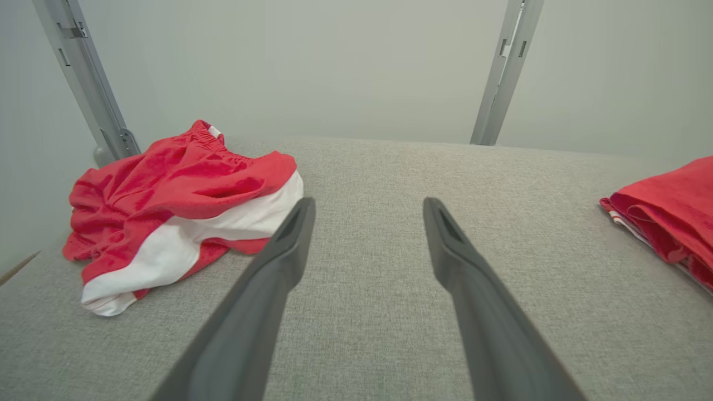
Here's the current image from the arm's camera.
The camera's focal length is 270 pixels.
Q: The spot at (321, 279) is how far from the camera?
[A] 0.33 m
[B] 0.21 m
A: B
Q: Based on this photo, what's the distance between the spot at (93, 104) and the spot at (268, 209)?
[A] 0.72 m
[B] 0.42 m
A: A
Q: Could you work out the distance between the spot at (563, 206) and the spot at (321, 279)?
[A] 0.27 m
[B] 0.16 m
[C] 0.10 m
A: A
